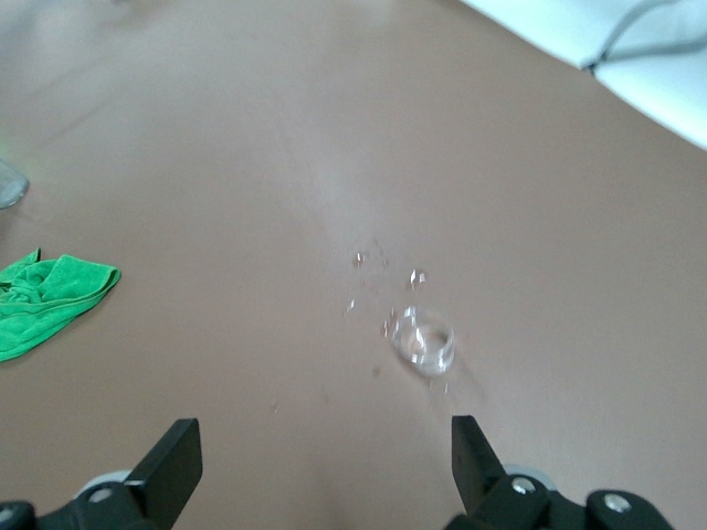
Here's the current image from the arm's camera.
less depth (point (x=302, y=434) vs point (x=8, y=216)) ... point (x=302, y=434)
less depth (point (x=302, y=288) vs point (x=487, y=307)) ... point (x=487, y=307)
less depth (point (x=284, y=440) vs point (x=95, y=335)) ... point (x=284, y=440)
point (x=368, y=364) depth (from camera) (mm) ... 432
